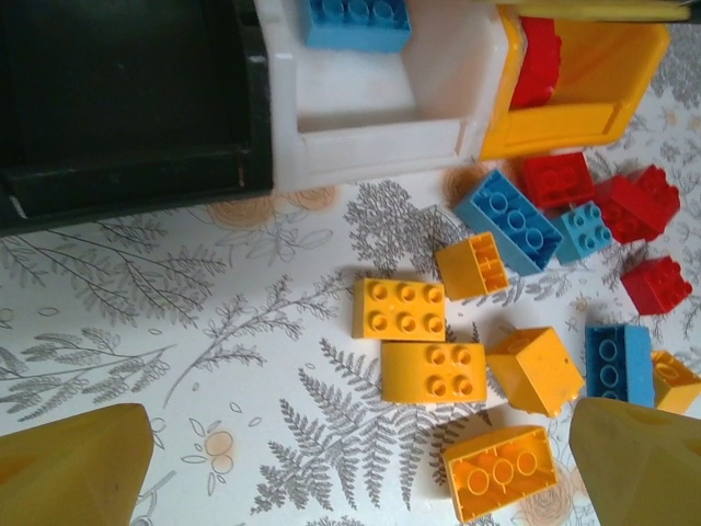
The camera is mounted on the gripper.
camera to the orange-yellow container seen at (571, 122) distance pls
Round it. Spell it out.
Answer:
Twenty-seven centimetres.
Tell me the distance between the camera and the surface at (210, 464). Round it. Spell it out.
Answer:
Twenty-one centimetres.
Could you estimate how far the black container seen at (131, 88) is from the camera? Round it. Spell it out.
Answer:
Twenty-three centimetres.
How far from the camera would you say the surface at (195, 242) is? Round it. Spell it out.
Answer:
Twenty-two centimetres.
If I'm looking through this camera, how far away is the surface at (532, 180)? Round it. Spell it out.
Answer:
Twenty-seven centimetres.
